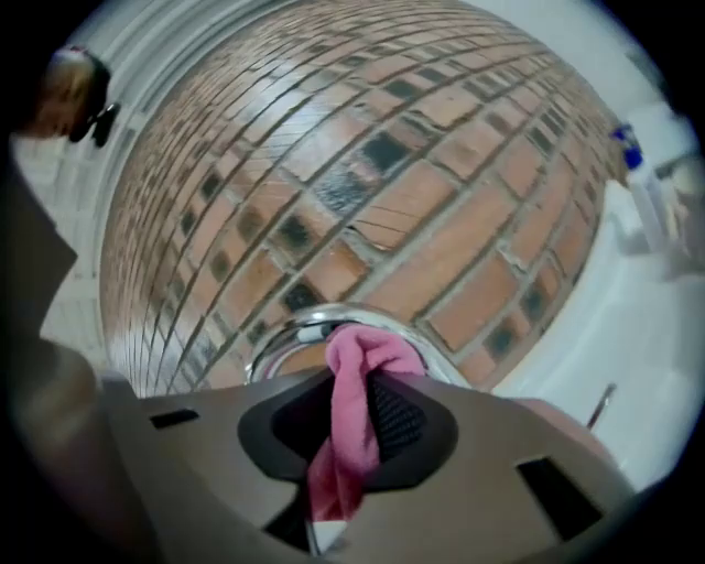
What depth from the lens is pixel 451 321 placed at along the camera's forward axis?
15.5 cm

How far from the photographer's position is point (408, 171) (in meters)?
0.154

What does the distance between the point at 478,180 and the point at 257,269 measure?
0.907 ft

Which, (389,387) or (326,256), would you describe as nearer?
(389,387)

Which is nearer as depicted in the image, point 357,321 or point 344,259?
point 357,321

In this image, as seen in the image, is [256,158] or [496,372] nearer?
[496,372]

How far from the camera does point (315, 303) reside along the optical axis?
175mm

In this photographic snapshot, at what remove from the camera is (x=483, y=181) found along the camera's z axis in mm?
142

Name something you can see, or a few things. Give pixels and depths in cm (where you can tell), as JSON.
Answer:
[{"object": "chrome faucet", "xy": [299, 329]}, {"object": "pink cloth", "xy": [355, 424], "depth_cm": 8.0}]

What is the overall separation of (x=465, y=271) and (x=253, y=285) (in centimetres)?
23.8

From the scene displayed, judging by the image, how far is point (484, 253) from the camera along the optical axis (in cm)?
14.7

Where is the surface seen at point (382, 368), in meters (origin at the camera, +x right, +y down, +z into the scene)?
(0.019, 0.055, 0.095)

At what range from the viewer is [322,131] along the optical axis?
16.4cm

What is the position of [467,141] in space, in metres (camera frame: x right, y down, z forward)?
(0.138, -0.166, 0.141)

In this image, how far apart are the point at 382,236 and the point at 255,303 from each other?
6.64 inches

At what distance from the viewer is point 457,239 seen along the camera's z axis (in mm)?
151

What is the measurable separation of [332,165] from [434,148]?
0.119 meters

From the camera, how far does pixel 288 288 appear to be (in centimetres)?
17.9
